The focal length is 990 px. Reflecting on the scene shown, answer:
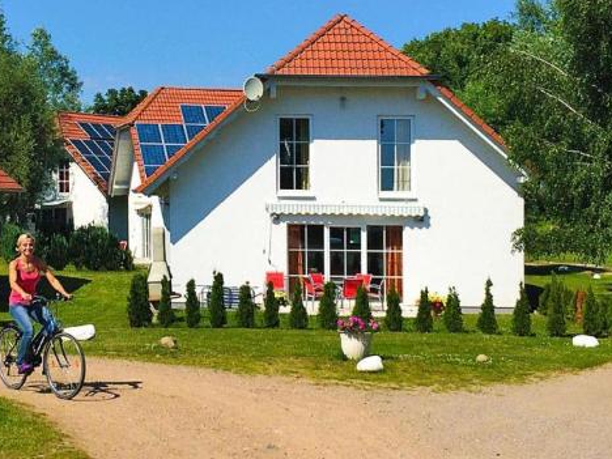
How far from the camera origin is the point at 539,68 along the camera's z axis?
25064 mm

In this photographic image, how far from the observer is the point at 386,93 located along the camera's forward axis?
24.0 metres

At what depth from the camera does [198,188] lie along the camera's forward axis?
23.7 metres

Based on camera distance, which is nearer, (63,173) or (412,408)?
(412,408)

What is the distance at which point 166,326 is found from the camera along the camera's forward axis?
20.4 meters

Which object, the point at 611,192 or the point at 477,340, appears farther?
the point at 611,192

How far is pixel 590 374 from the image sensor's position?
15.7 m

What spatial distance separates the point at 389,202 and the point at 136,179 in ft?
50.2

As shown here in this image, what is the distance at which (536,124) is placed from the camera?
2509 centimetres

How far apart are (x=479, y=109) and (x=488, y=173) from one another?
28.2 m

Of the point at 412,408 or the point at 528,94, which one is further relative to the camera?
the point at 528,94

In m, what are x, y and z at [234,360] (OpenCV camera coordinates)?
(-1.13, 2.06, 15.61)

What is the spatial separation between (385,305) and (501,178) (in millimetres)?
4163

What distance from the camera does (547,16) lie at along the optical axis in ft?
133

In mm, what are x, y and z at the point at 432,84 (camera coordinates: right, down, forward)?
(2971, -3453, 23680)

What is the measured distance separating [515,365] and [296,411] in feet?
18.2

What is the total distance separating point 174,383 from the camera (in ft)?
43.0

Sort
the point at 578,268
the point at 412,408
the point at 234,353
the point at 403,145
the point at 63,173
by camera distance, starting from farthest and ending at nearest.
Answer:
the point at 63,173, the point at 578,268, the point at 403,145, the point at 234,353, the point at 412,408

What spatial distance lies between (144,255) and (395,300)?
20.9m

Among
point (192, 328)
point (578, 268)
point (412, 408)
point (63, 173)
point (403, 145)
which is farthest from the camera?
point (63, 173)

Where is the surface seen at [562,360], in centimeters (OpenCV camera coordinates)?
(423, 216, 1696)

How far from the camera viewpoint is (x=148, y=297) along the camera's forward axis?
21382mm

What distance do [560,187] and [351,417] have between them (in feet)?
46.3
